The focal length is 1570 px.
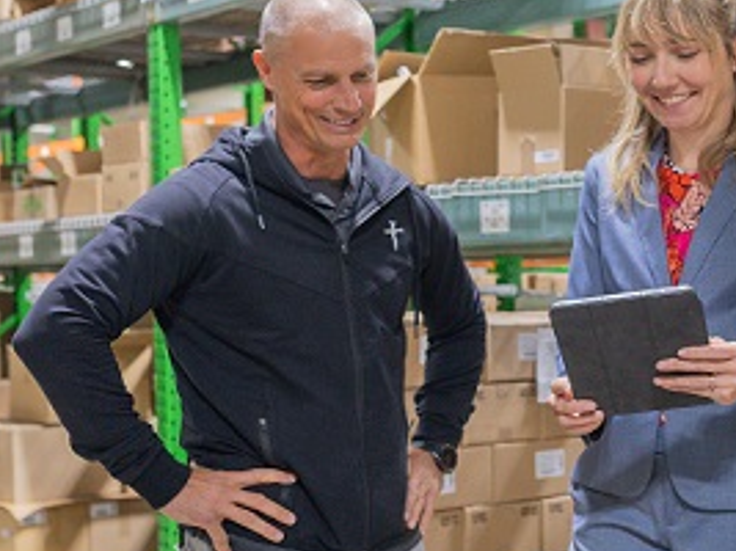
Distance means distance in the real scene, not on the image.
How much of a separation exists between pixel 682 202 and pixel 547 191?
1.53 m

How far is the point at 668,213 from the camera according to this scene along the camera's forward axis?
7.33 feet

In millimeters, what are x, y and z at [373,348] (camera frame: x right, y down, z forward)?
(9, 113, 2429)

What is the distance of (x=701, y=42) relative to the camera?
2.10 m

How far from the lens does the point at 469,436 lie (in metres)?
4.45

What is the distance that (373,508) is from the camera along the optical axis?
94.2 inches

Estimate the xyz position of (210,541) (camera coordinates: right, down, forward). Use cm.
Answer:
(-24, 40, 238)

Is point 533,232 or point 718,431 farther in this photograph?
point 533,232

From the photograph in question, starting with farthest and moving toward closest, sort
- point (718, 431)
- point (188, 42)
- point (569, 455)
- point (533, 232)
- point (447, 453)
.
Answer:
1. point (188, 42)
2. point (569, 455)
3. point (533, 232)
4. point (447, 453)
5. point (718, 431)

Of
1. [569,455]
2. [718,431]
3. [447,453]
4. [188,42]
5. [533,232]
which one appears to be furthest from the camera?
[188,42]

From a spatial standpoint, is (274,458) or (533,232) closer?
(274,458)

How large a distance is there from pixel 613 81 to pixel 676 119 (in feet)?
5.88

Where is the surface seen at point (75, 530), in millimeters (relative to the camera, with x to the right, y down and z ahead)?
(-1197, 1051, 6546)

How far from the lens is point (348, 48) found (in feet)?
7.54

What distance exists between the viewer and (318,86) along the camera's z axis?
232cm

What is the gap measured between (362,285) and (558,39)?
182 cm

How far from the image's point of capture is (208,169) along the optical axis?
2.38 metres

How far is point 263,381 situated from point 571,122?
5.53 ft

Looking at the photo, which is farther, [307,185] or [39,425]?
[39,425]

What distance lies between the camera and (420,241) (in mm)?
2580

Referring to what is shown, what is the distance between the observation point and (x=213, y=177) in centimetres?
237

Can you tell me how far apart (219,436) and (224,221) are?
0.33 metres

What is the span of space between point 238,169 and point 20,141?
669 cm
